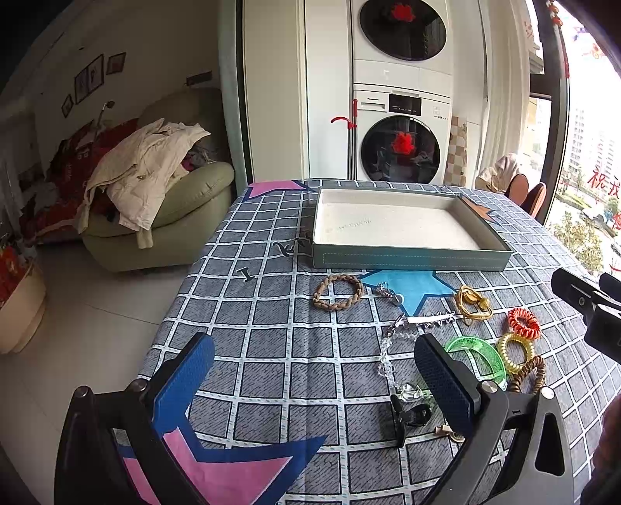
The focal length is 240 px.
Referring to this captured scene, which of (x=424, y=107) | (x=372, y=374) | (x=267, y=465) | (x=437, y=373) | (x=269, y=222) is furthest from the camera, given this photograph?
(x=424, y=107)

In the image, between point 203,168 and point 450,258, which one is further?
point 203,168

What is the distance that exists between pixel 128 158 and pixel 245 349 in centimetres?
108.9

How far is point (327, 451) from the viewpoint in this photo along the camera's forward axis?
0.433 feet

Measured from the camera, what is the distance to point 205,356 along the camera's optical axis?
0.095 metres

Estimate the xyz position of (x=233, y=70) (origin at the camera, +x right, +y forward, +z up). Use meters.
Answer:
(-0.379, 0.808, 0.922)

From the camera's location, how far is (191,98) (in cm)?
112.9

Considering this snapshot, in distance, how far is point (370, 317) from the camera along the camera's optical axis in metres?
0.234

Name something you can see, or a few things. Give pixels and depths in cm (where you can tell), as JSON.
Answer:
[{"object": "empty teal tray", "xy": [408, 259], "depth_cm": 27.8}, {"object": "crystal chain", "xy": [384, 346]}, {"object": "braided bracelet", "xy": [337, 291]}, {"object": "black clip", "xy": [408, 418], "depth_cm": 14.4}]

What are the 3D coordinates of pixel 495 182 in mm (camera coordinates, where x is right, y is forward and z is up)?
(922, 899, 420)

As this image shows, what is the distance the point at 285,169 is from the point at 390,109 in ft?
2.292

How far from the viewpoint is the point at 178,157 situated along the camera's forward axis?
0.905 m

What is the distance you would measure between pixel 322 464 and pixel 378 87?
1.479 m

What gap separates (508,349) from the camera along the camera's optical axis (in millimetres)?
179

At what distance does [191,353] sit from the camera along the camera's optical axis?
0.276 ft

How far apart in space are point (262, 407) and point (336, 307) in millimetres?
122

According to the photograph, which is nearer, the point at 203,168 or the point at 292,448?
the point at 292,448

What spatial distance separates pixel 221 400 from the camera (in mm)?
167
